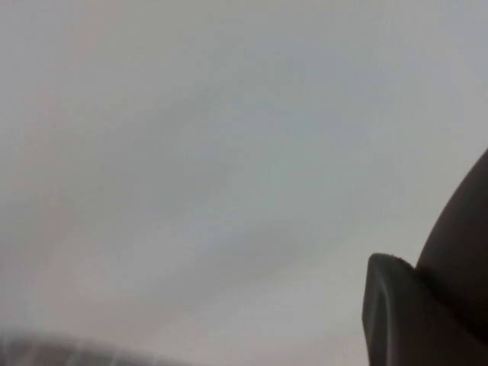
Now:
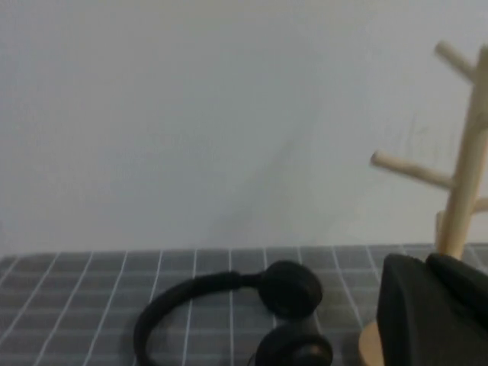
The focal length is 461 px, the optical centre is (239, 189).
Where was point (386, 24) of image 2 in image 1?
out of view
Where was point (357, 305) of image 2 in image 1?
out of view
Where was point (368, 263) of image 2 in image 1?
out of view
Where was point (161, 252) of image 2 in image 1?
out of view
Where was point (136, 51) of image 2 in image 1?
[223, 195]
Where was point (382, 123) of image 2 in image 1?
out of view
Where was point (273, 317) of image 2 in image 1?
out of view
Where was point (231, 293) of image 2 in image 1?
out of view
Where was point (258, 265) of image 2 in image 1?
out of view
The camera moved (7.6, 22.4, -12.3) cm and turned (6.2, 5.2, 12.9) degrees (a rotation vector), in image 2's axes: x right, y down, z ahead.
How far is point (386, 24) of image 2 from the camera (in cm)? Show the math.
Match in image 1: out of view, so can't triangulate
Depth ≈ 54.3 cm
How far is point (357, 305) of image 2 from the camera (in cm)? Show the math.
Match in image 1: out of view, so can't triangulate
Depth ≈ 55.6 cm
